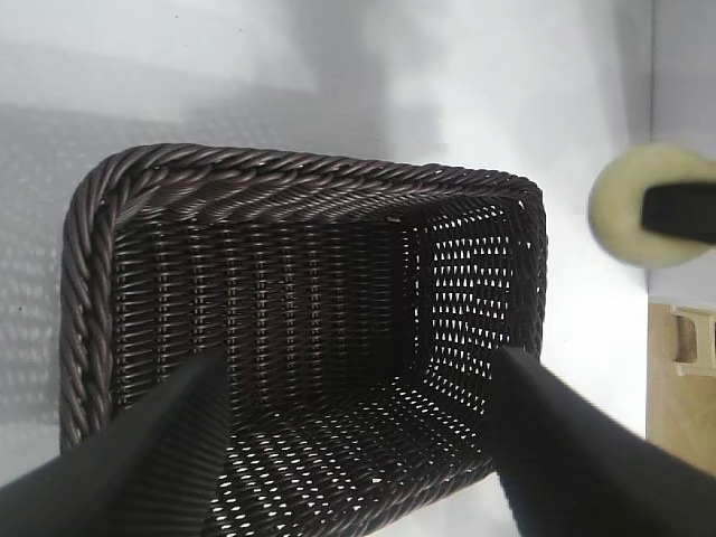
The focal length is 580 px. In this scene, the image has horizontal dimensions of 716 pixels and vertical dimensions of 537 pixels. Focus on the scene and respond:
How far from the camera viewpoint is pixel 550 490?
0.301 ft

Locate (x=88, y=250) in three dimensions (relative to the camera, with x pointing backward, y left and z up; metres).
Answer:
(-0.197, 0.094, 0.001)

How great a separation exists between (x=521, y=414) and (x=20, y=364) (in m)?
0.26

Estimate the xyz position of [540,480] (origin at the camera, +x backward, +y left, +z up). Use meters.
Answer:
(-0.096, -0.029, -0.037)

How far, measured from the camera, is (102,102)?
298 millimetres

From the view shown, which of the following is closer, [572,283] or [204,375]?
[204,375]

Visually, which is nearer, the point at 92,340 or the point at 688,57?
the point at 92,340

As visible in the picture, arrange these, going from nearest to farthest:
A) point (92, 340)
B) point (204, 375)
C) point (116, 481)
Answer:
point (116, 481) → point (204, 375) → point (92, 340)

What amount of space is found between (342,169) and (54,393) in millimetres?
183

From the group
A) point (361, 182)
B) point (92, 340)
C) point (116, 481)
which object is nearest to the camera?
point (116, 481)

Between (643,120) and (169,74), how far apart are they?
567mm

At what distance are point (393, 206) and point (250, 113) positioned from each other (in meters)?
0.10

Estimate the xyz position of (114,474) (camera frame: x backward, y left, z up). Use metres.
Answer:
(-0.074, 0.032, -0.028)

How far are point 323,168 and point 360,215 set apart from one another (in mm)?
118

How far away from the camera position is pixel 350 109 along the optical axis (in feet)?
1.32

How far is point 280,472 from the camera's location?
1.021 ft

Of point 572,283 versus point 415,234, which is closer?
point 415,234

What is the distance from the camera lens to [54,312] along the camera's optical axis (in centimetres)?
28.8

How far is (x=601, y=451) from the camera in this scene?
0.08m

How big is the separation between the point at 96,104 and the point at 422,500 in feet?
0.88

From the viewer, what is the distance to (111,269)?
0.676 feet

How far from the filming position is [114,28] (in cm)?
30.1

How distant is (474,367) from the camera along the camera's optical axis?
14.82 inches
